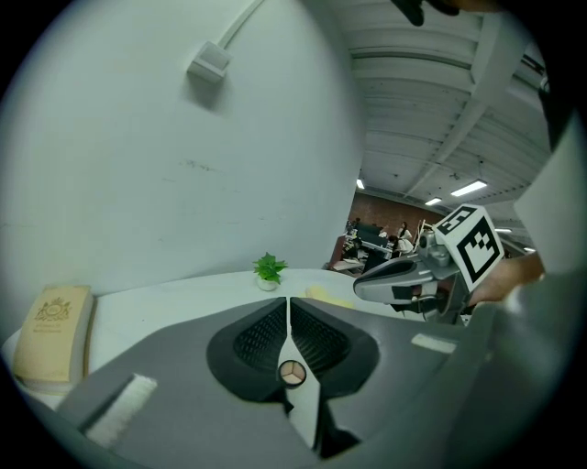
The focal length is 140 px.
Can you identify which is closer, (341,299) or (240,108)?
(240,108)

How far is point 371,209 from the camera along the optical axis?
445.3 centimetres

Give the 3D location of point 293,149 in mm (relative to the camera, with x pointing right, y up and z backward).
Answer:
(17, 363, -556)

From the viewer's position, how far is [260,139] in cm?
41.0

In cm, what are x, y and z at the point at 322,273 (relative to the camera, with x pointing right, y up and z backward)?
(14.4, -18.6, -59.4)

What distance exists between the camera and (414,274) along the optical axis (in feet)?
0.436

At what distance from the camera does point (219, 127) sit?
0.293 metres

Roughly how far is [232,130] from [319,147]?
1.840 ft

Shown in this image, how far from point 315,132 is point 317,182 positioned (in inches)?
11.74

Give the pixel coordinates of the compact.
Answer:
(291,372)

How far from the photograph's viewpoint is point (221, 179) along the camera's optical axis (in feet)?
1.168

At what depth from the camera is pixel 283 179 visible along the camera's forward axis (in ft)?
1.868

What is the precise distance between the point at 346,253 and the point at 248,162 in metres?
2.591

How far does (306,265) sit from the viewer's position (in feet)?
3.569

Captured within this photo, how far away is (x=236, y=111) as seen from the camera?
0.304 m

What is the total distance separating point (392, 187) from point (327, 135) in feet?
15.563

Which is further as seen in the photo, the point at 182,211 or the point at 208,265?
the point at 208,265

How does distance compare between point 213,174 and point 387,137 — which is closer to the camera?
point 213,174
